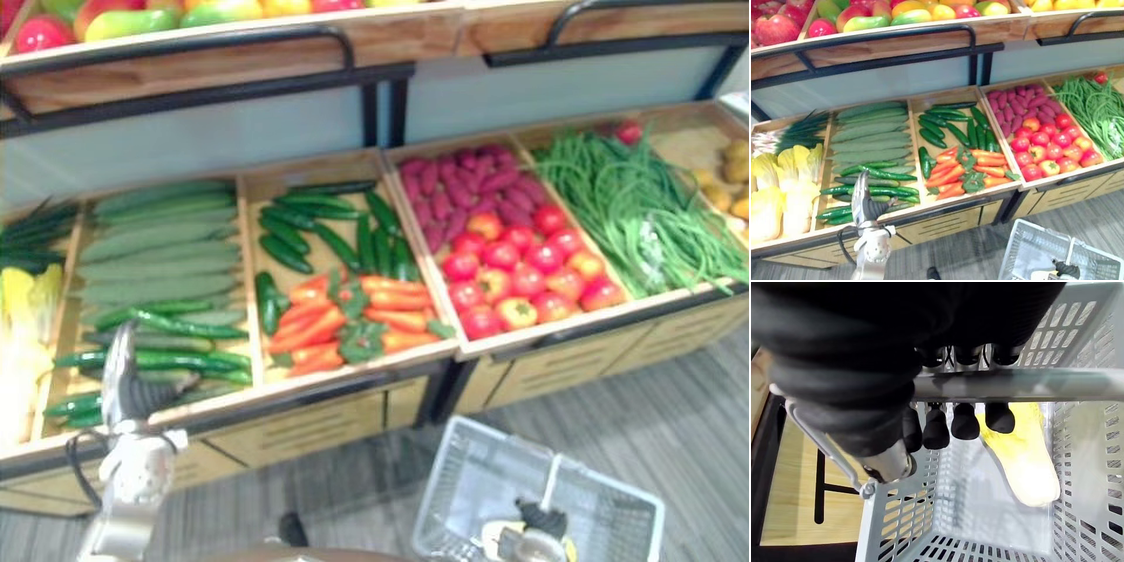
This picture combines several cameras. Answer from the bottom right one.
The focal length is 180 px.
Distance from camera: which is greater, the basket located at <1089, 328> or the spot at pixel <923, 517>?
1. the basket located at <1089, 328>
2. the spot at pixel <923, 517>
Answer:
2
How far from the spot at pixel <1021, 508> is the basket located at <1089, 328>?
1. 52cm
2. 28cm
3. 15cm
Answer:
2
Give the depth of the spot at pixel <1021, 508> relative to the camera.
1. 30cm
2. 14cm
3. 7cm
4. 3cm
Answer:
1
